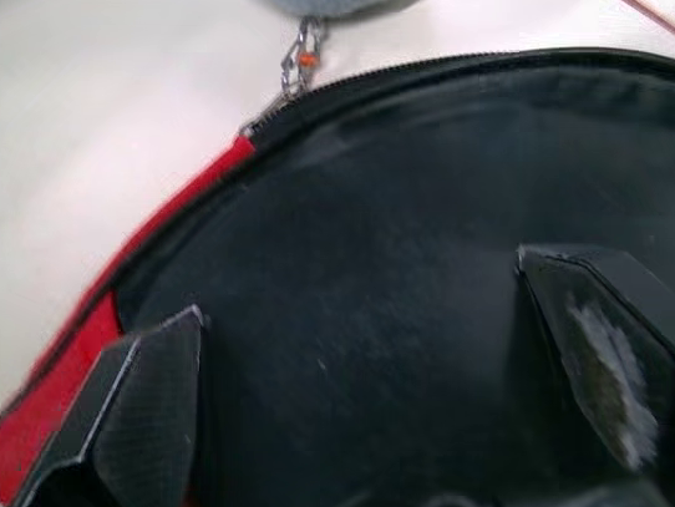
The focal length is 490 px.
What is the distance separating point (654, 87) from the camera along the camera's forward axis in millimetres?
121

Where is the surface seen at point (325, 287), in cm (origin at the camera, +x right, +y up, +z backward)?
(-0.3, -0.7, -10.5)

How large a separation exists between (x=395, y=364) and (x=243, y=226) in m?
0.045

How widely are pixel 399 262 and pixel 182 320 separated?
0.047 metres

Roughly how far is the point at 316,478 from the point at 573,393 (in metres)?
0.047

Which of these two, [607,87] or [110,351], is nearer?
[110,351]

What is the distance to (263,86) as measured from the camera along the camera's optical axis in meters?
0.158

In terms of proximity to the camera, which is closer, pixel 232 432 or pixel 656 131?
pixel 232 432

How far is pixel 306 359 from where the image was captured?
3.85 inches

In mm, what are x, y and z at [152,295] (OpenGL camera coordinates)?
(-40, -9, -104)

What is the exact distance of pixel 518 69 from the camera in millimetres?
123

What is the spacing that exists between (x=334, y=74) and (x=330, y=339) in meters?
0.095

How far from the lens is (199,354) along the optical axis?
0.096 metres

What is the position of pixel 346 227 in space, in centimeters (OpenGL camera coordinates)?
(0.2, 0.6, -11.0)

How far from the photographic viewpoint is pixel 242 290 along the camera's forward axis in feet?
0.344

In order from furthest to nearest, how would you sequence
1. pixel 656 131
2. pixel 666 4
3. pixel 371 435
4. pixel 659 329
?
pixel 666 4 > pixel 656 131 > pixel 371 435 > pixel 659 329

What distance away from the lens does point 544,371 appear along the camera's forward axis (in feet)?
0.310

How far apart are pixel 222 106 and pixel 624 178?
0.113 m

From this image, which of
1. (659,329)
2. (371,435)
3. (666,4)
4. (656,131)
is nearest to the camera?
(659,329)

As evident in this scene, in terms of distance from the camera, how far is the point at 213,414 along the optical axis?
0.308 feet

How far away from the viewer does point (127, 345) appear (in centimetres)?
7.5

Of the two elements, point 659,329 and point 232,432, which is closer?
point 659,329
